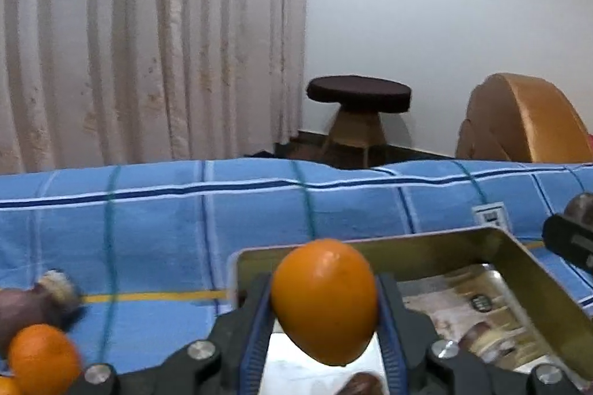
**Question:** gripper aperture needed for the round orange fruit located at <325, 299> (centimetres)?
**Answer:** Around 3.1 centimetres

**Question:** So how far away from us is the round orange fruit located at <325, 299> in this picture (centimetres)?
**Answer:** Around 9.5 centimetres

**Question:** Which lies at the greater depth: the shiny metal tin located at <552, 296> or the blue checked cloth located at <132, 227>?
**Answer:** The blue checked cloth

